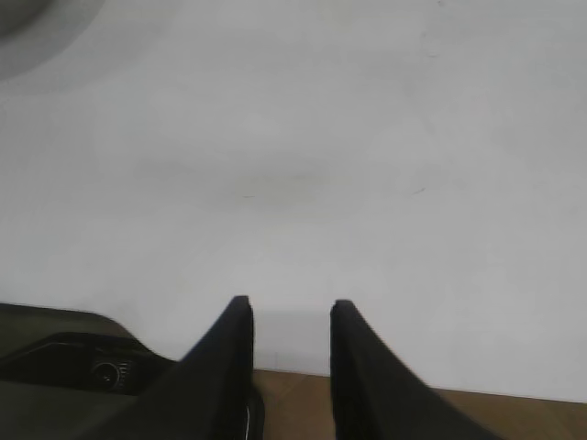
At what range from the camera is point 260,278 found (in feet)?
0.983

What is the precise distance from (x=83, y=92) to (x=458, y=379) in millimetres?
310

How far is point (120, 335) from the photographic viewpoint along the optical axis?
0.295 metres

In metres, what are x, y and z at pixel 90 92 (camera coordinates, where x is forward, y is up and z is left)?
(0.330, 0.082, 0.143)

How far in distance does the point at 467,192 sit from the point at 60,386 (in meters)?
0.765

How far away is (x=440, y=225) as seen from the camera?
1.011ft

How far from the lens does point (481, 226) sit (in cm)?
30.8

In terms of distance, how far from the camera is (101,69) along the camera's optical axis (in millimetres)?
334

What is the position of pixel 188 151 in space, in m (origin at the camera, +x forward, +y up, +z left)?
(0.319, 0.039, 0.073)

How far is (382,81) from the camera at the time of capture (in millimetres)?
333

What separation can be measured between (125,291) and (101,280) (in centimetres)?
1.7

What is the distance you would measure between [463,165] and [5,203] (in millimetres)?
303

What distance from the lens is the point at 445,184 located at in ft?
1.033

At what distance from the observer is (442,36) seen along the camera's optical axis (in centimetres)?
34.2

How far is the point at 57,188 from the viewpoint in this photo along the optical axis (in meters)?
0.312

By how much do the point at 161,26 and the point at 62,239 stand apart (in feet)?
0.541

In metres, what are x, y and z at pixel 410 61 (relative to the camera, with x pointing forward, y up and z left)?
(0.337, 0.106, -0.081)

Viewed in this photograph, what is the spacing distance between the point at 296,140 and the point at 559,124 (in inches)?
7.16
